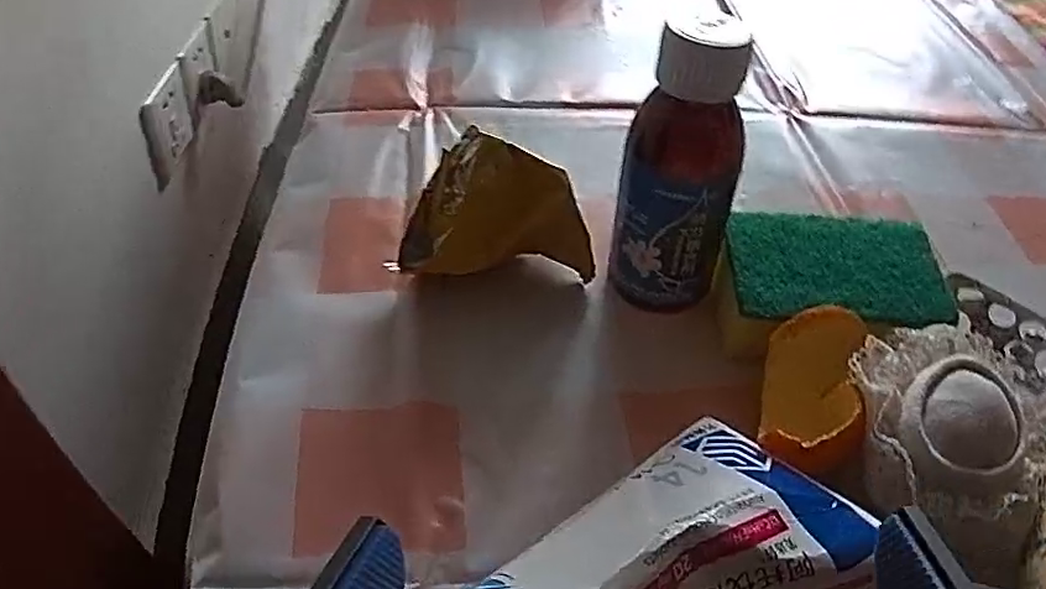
From the viewpoint of this photo, the sponge near column 786, row 265 is twenty-eight centimetres away.
Straight-line distance, the dark bottle near column 684, row 147 to the sponge near column 786, row 265: six centimetres.
In reality, the dark bottle near column 684, row 147 is four centimetres wide.
